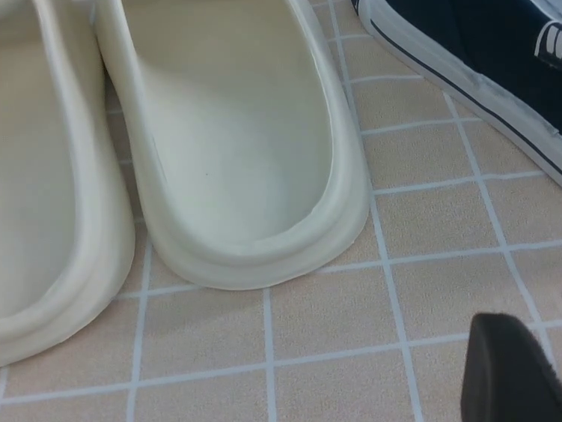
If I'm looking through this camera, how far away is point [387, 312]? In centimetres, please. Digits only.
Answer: 31
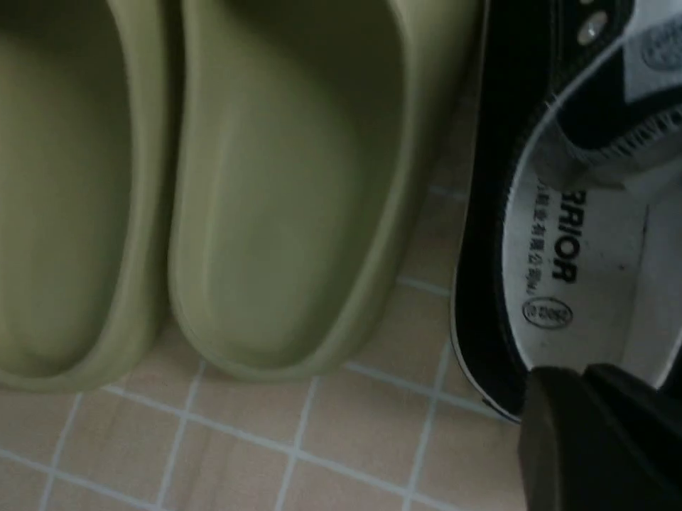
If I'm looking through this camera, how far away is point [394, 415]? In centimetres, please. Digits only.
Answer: 27
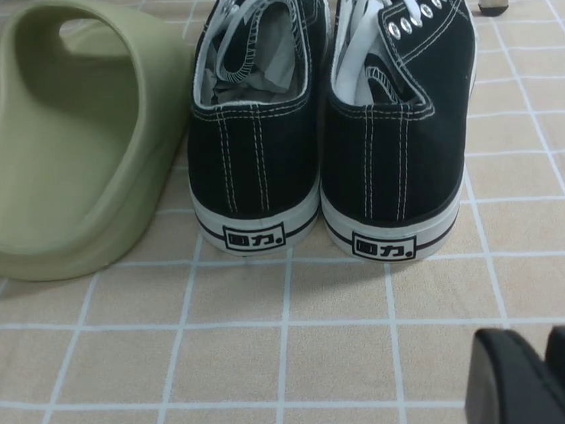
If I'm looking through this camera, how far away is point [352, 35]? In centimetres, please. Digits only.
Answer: 26
